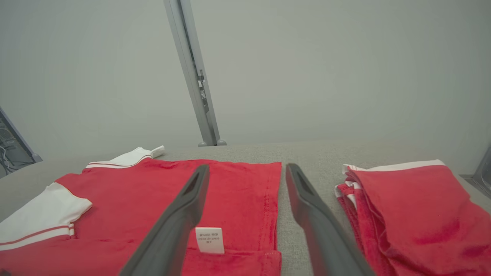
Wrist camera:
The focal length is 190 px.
Q1. Give me the width of the small white label located at (208, 234), please.
A1. 2.5 cm.

Q2. I'd like the distance from the camera to the small white label located at (208, 234).
A2. 17.9 cm.

